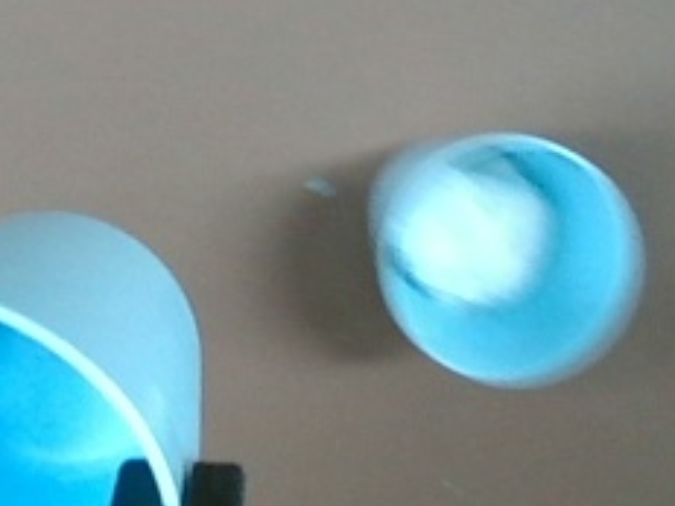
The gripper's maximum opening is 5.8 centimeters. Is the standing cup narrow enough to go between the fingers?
nope
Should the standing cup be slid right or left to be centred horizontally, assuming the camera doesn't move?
left
